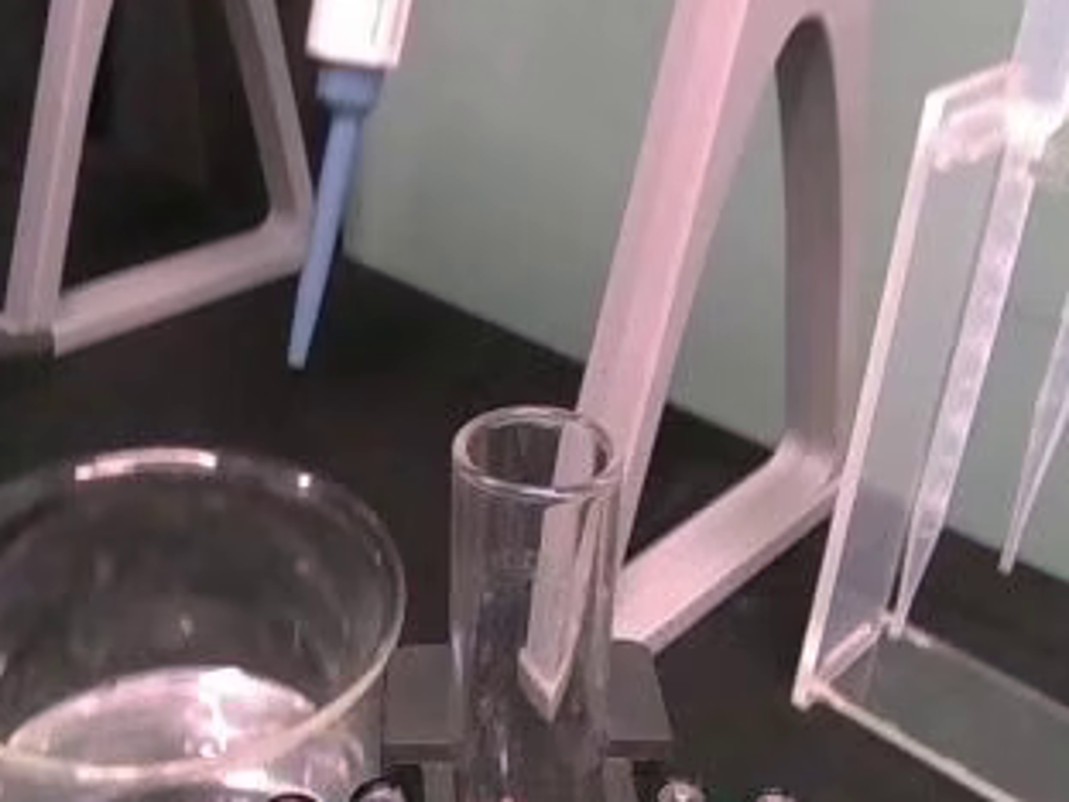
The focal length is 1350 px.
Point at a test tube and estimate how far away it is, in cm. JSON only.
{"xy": [536, 467], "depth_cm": 14.5}
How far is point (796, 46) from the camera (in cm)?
37.3
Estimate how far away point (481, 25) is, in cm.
94.0
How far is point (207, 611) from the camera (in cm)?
30.0
